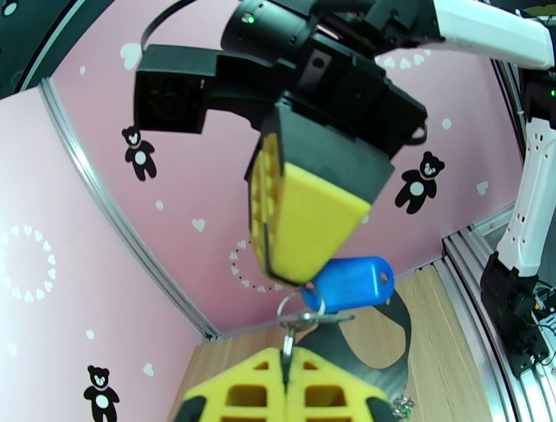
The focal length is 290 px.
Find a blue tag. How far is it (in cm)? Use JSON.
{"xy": [350, 283], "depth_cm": 11.8}
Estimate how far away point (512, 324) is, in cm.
31.2
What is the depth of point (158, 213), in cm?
70.4
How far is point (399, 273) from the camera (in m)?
0.691
